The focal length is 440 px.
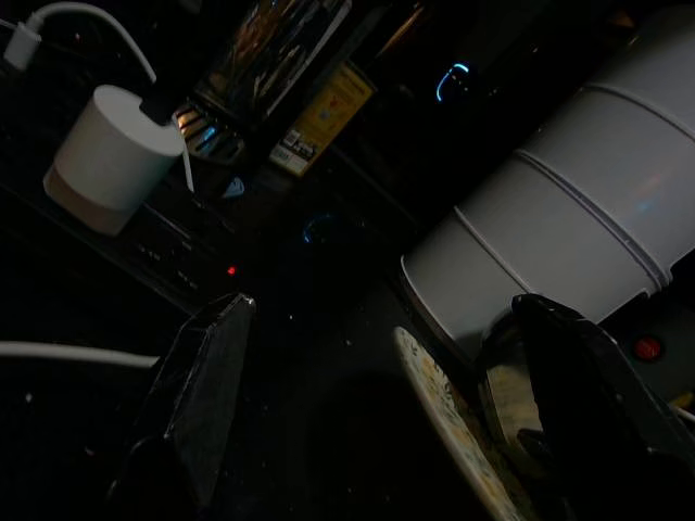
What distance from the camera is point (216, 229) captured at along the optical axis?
27.1cm

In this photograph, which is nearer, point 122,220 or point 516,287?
point 122,220

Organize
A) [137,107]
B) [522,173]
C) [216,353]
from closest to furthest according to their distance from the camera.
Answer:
1. [216,353]
2. [137,107]
3. [522,173]

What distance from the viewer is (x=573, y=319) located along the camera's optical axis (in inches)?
3.42

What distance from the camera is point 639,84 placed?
42.9 cm

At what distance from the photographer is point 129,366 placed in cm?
14.7

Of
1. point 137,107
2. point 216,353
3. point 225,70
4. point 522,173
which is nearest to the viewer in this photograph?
point 216,353

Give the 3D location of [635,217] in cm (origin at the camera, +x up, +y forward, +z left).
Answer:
(3.9, 42.1, -27.2)

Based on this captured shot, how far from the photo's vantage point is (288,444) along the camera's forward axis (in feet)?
0.61

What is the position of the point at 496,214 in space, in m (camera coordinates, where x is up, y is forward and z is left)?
(0.049, 0.485, -0.159)

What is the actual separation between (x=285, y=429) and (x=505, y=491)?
127 mm

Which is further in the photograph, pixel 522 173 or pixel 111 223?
pixel 522 173

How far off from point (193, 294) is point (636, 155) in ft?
1.38

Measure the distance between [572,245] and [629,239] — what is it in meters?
0.05

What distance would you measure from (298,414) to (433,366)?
122mm

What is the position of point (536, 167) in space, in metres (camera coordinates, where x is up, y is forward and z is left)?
(0.099, 0.477, -0.200)

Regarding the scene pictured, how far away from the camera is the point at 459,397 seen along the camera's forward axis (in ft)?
0.98

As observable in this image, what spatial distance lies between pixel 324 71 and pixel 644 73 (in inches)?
12.30

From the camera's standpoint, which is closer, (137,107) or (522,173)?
(137,107)

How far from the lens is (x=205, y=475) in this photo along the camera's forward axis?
0.242 feet

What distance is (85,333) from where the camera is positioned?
0.509 ft

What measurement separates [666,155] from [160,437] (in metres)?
0.48

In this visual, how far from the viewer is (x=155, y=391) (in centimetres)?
7.0
